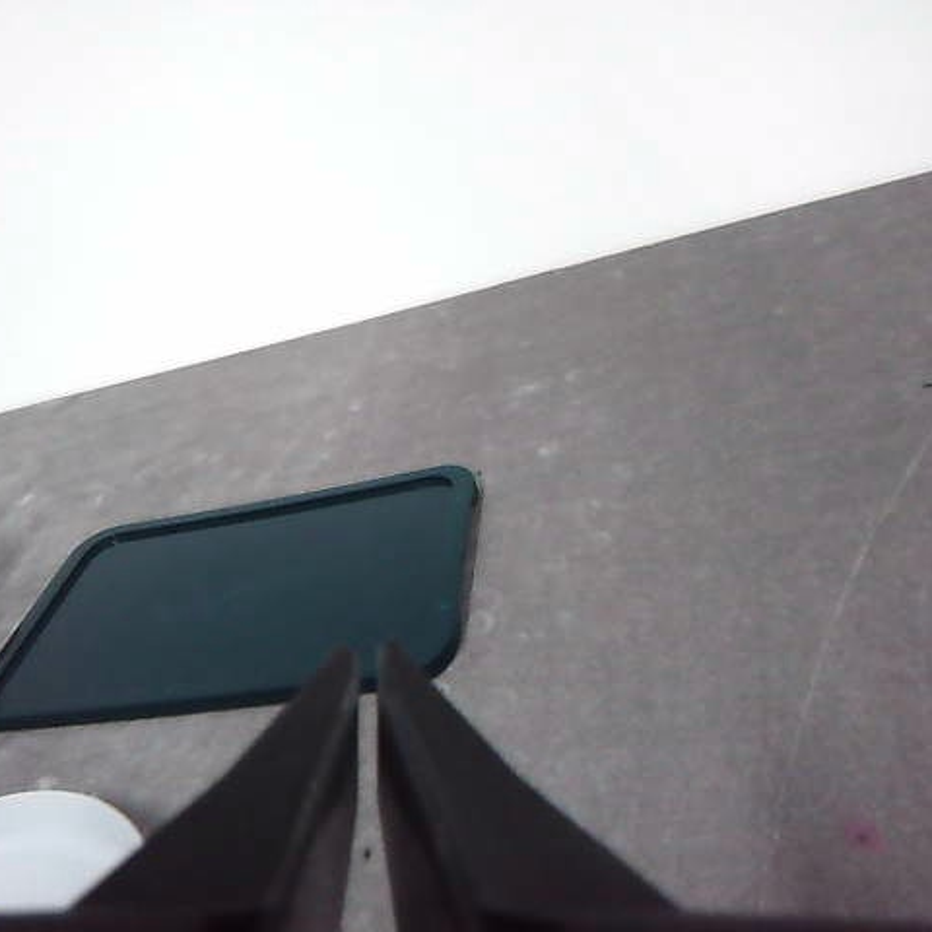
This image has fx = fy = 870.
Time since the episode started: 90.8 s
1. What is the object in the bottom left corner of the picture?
A round white object, partly visible
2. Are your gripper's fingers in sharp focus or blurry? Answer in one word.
Blurry
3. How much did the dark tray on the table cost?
I can't tell the tray's price from a photo.
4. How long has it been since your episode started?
90.8 seconds
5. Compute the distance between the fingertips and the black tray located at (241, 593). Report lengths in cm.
35.2 cm in a straight line.
